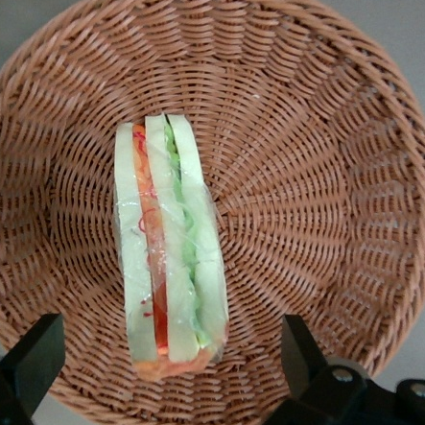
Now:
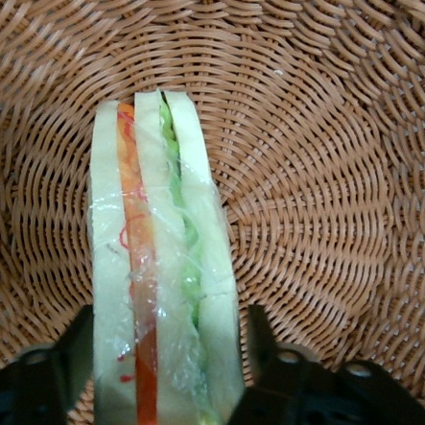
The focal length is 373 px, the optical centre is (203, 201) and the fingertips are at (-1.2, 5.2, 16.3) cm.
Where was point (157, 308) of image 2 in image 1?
[165, 270]
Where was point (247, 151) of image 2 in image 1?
[233, 158]
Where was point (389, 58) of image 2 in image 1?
[338, 85]
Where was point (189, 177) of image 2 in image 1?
[187, 181]
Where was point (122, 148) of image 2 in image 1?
[137, 160]
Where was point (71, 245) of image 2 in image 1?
[97, 234]
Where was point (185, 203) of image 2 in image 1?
[184, 200]
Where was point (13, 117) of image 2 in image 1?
[52, 136]
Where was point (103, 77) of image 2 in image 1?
[119, 103]
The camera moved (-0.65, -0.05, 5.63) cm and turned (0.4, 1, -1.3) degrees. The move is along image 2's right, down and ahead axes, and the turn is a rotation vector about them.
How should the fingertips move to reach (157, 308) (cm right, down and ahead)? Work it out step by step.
Match in image 1: (165, 270)
Lens distortion: small
With the camera's turn undone = (165, 270) rotated by (-0.4, -1, 1.3) degrees = (157, 272)
Parallax in y = 272 - 308 = -36 px
Pixels from centre = 272 - 201 = 71 px
Depth = (focal length * move down - pixels from centre * move ahead) / parallax = (373 * (-0.05) - 71 * 5.63) / (-36) = (-18.65 - 399.73) / (-36) = -418.38 / (-36) = 11.6 cm
Right of the camera = (x - centre x) * depth / focal length = (157 - 203) * 11.6 / 373 = -1.4 cm
Down from the camera = (y - centre y) * depth / focal length = (308 - 201) * 11.6 / 373 = 3.3 cm
From the fingertips = (right, down, depth) - fingertips = (-1.4, 3.3, 11.6) - (-1.2, 5.2, 16.3) = (-0.2, -1.9, -4.7) cm
Between the fingers? no
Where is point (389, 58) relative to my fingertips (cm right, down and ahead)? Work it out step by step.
Match in image 1: (338, 85)
Lens distortion: small
With the camera's turn undone = (338, 85) rotated by (-0.4, -1, 1.3) degrees = (333, 92)
Parallax in x = 333 - 389 = -56 px
Pixels from centre = 333 - 203 = 130 px
Depth = (focal length * move right - pixels from centre * move ahead) / parallax = (373 * (-0.65) - 130 * 5.63) / (-56) = (-242.45 - 731.9) / (-56) = -974.35 / (-56) = 17.4 cm
Right of the camera ~ 8.8 cm
Down from the camera ~ -6.8 cm
From the fingertips = (right, down, depth) - fingertips = (8.8, -6.8, 17.4) - (-1.2, 5.2, 16.3) = (10.0, -12.0, 1.1) cm
Between the fingers? no
